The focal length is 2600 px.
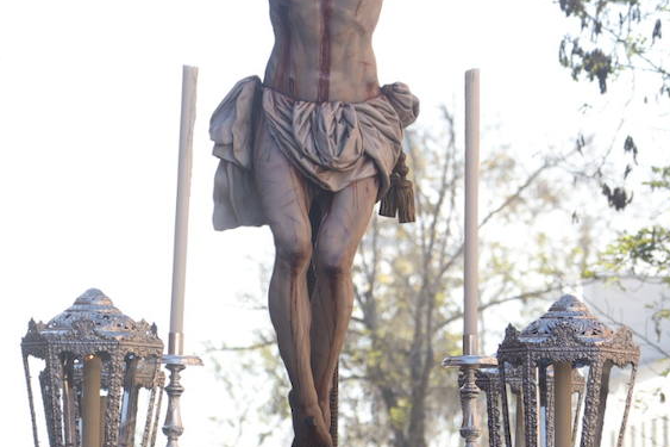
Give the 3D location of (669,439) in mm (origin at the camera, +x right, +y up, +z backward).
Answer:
(5027, -3239, -39343)

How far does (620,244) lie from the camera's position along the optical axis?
18404 millimetres

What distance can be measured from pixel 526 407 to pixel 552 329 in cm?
24

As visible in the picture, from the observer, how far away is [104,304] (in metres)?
7.77

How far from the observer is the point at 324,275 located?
336 inches

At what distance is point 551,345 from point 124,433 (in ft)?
4.23

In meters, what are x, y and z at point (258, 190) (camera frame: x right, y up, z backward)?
(-0.25, 0.11, -8.56)

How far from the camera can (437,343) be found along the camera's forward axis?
3386 centimetres

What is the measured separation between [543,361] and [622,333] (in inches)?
10.4

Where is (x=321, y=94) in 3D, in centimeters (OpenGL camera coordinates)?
(-4, 42, -857)

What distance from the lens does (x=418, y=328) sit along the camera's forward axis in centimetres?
3259

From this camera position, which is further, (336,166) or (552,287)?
(552,287)

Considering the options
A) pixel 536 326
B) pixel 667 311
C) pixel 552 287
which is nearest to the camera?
pixel 536 326

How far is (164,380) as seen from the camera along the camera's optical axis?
791cm

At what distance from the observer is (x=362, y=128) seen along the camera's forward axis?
334 inches

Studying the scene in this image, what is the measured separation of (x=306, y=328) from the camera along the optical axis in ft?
28.1

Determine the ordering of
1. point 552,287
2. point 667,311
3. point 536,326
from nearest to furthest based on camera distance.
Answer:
point 536,326 → point 667,311 → point 552,287

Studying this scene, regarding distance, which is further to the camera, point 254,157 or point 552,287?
point 552,287

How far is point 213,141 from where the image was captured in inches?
337

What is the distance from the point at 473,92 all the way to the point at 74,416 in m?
1.65

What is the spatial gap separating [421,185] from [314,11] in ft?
84.0

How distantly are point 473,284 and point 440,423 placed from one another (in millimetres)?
29101
